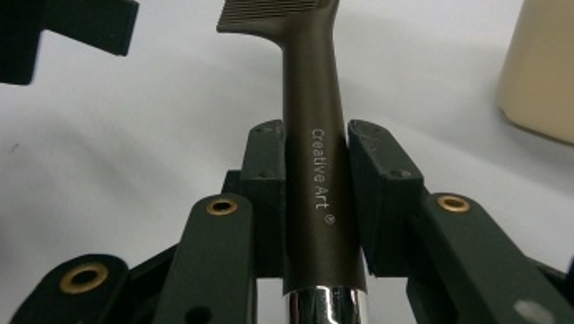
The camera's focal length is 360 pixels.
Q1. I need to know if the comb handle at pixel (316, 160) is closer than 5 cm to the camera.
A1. No.

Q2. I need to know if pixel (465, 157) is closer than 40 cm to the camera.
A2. Yes.

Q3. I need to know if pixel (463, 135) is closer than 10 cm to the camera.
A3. No.

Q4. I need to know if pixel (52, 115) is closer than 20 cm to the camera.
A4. No.

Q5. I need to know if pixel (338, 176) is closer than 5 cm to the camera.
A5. No.

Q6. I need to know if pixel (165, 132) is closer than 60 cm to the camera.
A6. Yes.

